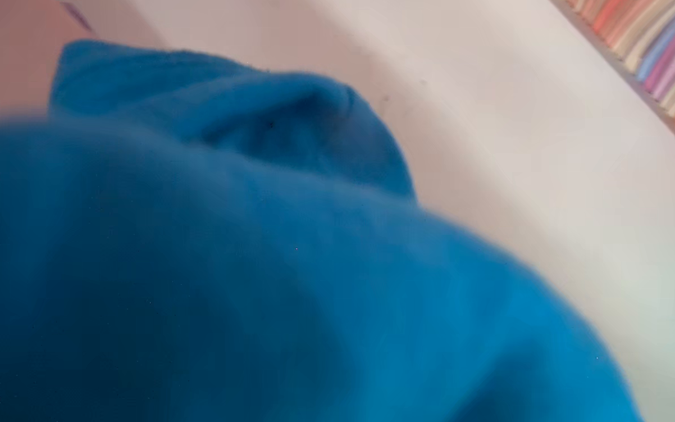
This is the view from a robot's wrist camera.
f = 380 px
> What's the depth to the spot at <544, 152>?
Estimated at 44.4 centimetres.
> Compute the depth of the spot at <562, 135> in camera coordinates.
The camera is 45.8 centimetres from the spot at <562, 135>.
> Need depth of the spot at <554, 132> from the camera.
Maybe 45.1 centimetres.
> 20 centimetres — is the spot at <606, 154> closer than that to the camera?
No
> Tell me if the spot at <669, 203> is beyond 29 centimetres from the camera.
Yes
